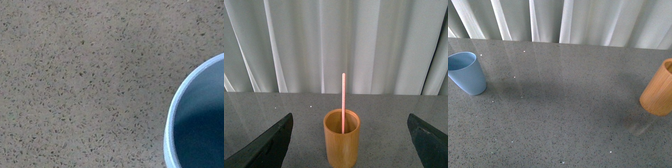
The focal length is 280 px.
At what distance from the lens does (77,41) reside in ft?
0.864

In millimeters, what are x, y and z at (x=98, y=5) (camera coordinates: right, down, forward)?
(-14, -75, 276)

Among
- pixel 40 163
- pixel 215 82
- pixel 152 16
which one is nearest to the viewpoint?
pixel 215 82

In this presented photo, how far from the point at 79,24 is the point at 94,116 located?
0.092 meters

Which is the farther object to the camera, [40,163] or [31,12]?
[31,12]

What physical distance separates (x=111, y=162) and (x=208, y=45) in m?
0.128

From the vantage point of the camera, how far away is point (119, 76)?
24.7 centimetres

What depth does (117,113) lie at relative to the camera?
234 millimetres

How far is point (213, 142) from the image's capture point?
0.219 m

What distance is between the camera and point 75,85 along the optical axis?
24.7 centimetres

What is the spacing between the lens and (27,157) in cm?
22.5

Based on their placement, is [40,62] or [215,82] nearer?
[215,82]

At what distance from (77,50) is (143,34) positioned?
0.061 m

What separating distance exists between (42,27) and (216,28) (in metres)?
0.157

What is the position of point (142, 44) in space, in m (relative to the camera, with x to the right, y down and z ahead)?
(0.026, -0.034, 0.256)

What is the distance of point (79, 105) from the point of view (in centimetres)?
23.9

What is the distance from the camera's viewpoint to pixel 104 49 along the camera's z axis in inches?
10.15

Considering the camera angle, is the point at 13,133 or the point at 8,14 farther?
the point at 8,14

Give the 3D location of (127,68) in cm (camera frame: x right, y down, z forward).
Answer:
(1.3, -1.3, 24.9)

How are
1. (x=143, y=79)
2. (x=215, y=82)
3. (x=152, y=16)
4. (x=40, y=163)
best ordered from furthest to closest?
(x=152, y=16)
(x=143, y=79)
(x=40, y=163)
(x=215, y=82)

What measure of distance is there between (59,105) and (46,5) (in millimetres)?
106

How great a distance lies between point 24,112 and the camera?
24.1 centimetres
